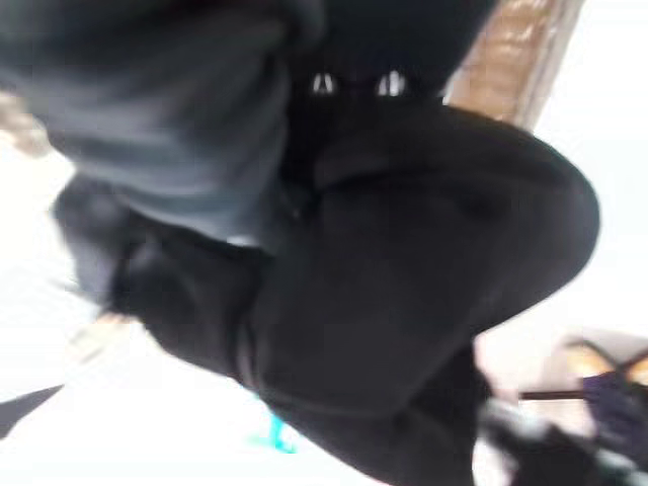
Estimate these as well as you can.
**Question:** Let me know the depth of the surface at (x=359, y=305).
a. 3cm
b. 10cm
c. 20cm
d. 5cm
**Answer:** b

**Question:** Kindly provide the distance between the surface at (x=149, y=244) and the surface at (x=359, y=305).
a. 3cm
b. 4cm
c. 9cm
d. 6cm
**Answer:** c

**Question:** Work out how far the surface at (x=134, y=304) is from the camera's viewpoint.
a. 6cm
b. 14cm
**Answer:** b

**Question:** How far does the camera sit from the surface at (x=291, y=67)?
a. 46cm
b. 22cm
c. 10cm
**Answer:** c

